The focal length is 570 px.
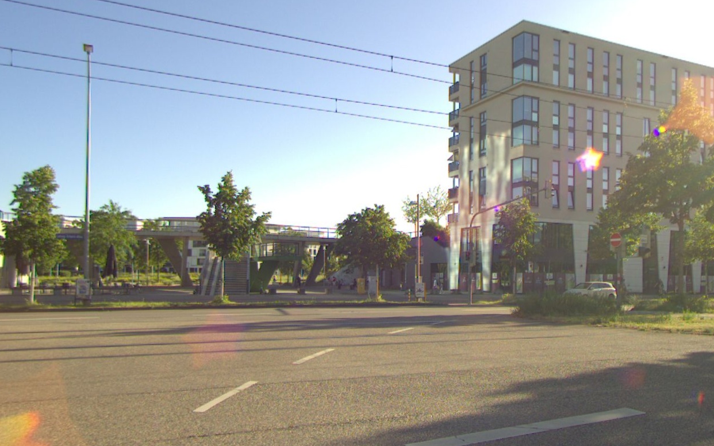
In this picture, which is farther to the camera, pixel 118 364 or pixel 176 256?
pixel 176 256

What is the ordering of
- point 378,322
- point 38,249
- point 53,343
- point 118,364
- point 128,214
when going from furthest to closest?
1. point 128,214
2. point 38,249
3. point 378,322
4. point 53,343
5. point 118,364

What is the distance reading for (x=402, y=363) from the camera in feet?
27.7

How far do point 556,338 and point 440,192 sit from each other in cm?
6656

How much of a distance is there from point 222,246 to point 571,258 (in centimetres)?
3990

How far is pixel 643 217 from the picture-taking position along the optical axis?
4140 cm

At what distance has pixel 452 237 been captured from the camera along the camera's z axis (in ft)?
210

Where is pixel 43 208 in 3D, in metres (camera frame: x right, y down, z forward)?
(-14.12, -0.61, 26.01)

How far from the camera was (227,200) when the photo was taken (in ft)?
95.5

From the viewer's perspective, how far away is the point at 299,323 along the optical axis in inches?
546

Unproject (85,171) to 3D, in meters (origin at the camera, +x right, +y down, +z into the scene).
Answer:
(-11.85, -2.12, 25.25)

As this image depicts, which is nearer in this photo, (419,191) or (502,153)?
(502,153)

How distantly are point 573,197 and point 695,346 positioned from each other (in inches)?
1920

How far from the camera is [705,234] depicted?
44627 mm

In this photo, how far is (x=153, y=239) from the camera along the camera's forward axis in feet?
251

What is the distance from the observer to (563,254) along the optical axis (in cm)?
5594

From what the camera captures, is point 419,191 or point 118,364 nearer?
point 118,364

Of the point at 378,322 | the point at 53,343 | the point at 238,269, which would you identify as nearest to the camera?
the point at 53,343

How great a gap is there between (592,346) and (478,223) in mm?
50152

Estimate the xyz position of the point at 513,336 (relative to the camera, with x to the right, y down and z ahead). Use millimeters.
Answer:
(3267, 2275, 11616)

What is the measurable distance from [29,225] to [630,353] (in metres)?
24.1

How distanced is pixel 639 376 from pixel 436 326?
6260 millimetres

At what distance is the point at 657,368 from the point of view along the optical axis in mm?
8148
